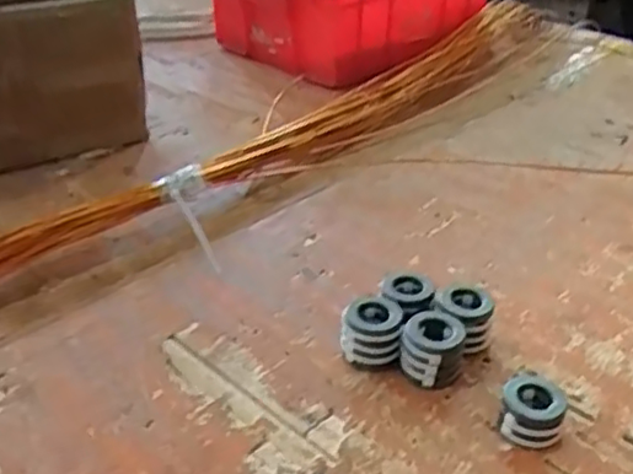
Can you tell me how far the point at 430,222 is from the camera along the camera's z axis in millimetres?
792

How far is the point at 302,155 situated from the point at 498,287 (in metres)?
0.321

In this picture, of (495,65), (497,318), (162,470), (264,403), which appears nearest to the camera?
(162,470)

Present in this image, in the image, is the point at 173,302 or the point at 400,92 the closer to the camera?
the point at 173,302

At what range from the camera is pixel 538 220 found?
803 mm

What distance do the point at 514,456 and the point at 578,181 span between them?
452 mm

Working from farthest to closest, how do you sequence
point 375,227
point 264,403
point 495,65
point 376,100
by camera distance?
point 495,65
point 376,100
point 375,227
point 264,403

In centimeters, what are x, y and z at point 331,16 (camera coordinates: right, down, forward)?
(2.2, -32.9, 109.1)

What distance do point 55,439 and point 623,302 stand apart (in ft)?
1.657

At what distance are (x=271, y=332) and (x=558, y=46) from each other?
2.872 feet

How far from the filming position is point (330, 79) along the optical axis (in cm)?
114.2

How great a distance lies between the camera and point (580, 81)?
1192mm

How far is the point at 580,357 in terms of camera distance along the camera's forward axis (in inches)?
24.26

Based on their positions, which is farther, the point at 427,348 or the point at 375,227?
the point at 375,227

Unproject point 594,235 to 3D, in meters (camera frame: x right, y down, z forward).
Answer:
(0.298, -0.002, 0.778)

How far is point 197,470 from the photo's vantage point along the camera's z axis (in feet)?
1.686

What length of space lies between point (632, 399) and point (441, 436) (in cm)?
16.4

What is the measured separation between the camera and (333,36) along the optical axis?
1.103 m

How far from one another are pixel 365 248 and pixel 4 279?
0.346 meters

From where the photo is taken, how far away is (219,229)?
79.1 centimetres

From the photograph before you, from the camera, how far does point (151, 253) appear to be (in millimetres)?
753

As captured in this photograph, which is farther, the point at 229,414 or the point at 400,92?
the point at 400,92

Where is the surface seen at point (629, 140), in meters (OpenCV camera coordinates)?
(0.430, -0.132, 0.993)
